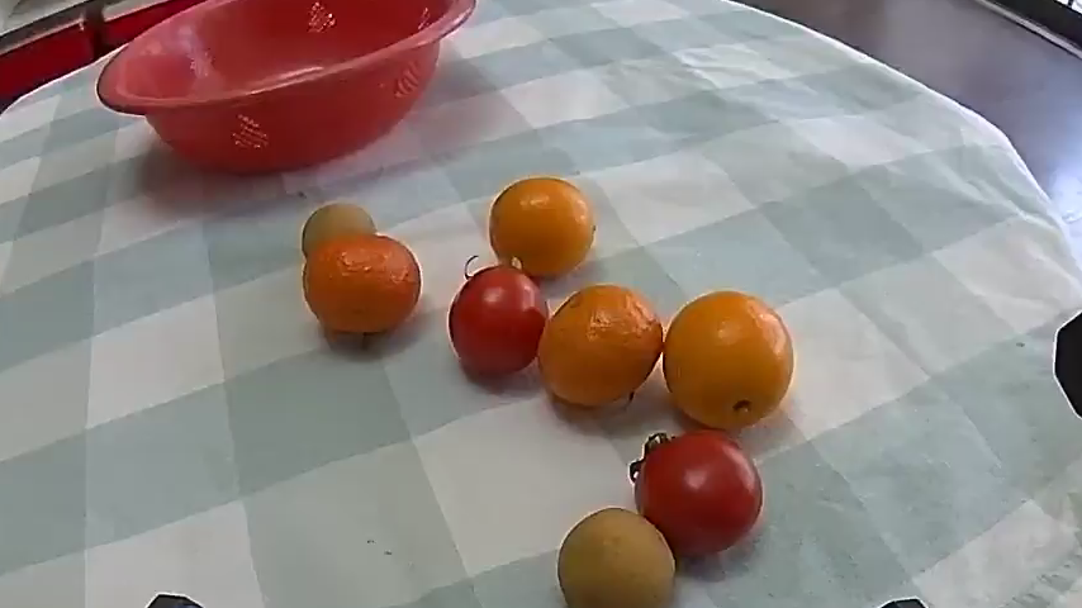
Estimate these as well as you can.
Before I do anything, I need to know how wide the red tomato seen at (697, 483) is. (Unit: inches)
1.2 in.
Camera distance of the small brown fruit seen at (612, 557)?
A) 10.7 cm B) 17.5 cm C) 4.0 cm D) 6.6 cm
B
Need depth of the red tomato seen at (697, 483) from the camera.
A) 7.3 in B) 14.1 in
A
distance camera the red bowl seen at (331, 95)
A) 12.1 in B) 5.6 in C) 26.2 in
A
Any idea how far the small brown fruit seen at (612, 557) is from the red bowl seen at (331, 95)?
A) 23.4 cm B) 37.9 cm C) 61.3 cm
A
